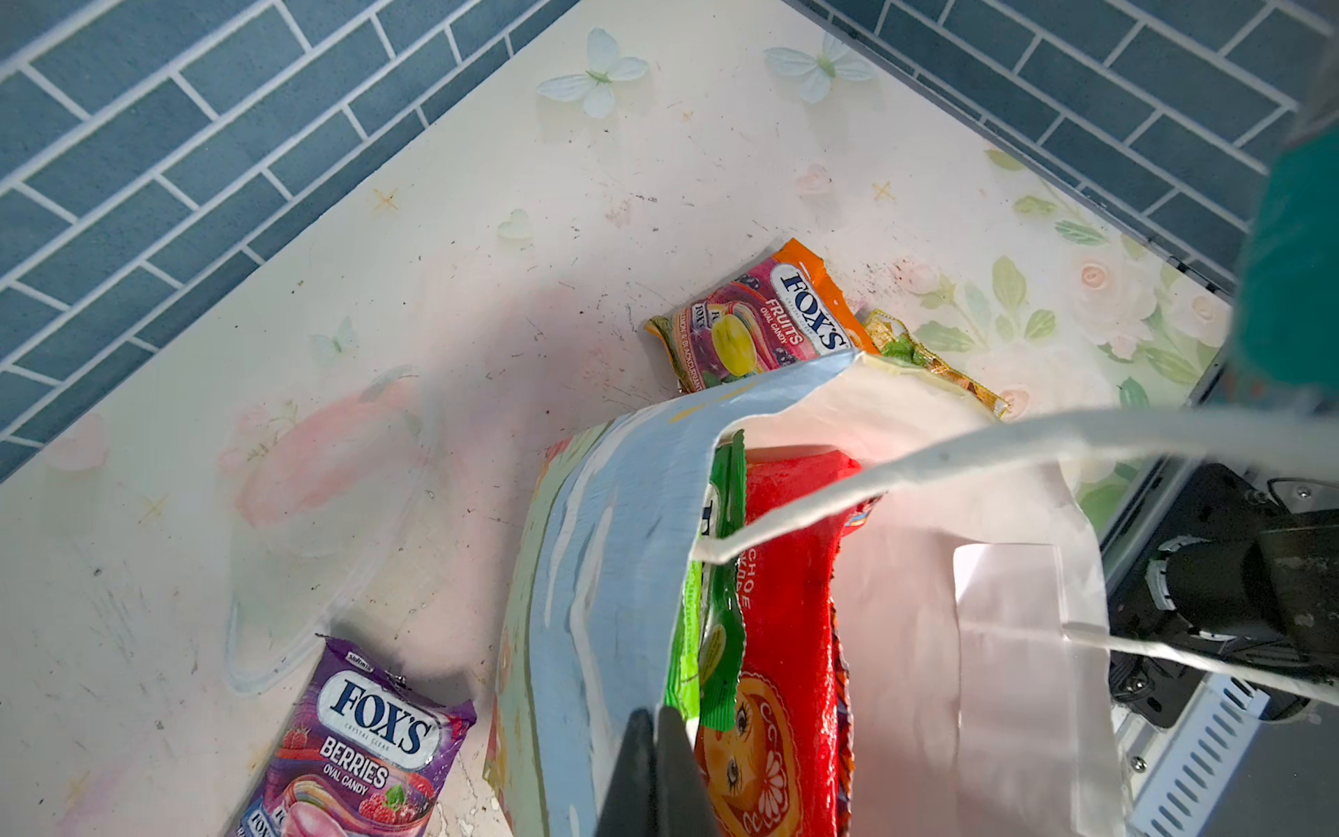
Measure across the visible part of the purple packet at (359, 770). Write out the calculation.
Actual size ≈ 12.1 cm
Edges: (283, 734), (433, 805)
Size in pixels = √((433 - 283)² + (805 - 734)²) = 166 px
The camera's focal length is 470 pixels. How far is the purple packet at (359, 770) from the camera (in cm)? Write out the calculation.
Depth = focal length × actual size / size in pixels = 470 × 12.1 / 166 = 34.3 cm
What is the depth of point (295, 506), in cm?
39.1
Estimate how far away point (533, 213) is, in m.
0.453
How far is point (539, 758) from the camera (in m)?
0.120
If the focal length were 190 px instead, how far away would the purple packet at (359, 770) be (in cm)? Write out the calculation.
Depth = focal length × actual size / size in pixels = 190 × 12.1 / 166 = 13.8 cm
